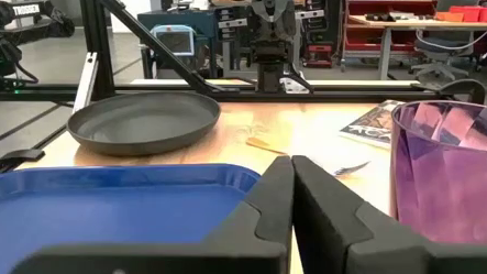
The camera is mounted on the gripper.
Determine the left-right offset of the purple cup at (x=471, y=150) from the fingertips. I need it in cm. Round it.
Right: 10 centimetres.
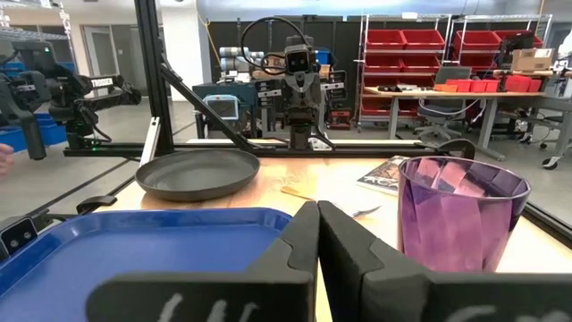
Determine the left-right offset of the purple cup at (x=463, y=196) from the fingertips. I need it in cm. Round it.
Right: 10 centimetres.
